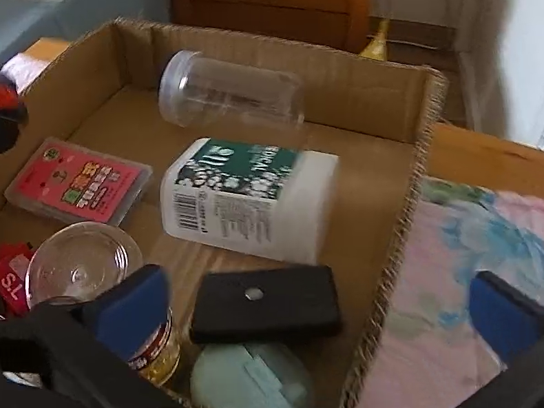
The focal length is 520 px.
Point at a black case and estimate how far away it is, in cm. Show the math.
Location: (281, 303)
Edges: (193, 312), (337, 299)
Span in pixels = sqrt((337 - 193)^2 + (312 - 299)^2) = 145 px
Actual span ≈ 6.5 cm
Distance from the camera = focal length * actual span / span in pixels = 520 * 6.5 / 145 = 23.3 cm
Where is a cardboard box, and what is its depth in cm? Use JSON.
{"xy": [373, 114], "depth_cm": 34.9}
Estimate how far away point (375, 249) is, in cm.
28.5
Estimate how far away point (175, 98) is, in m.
0.325
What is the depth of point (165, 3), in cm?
112.9
